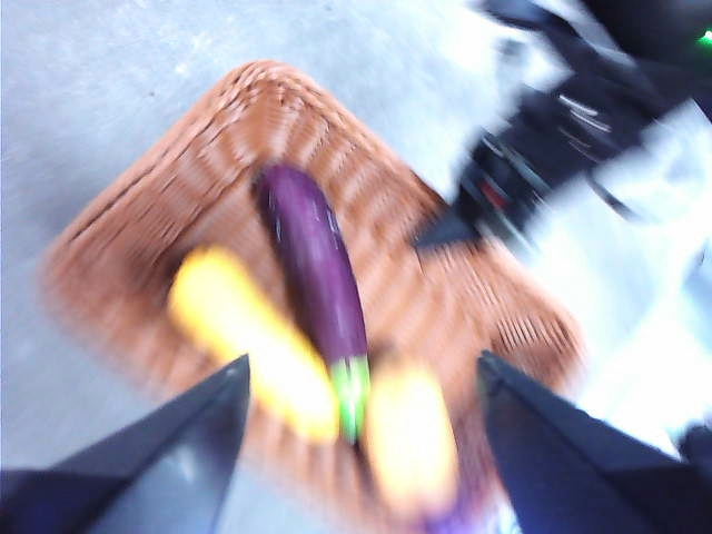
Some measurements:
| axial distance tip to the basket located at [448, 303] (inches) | 10.1 |
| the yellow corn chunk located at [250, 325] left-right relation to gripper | left |
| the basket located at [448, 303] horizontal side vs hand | right |
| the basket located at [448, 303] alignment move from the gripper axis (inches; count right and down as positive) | 2.7, 3.9 |
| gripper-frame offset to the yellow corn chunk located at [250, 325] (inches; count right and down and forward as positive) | -2.8, 2.8, 6.5 |
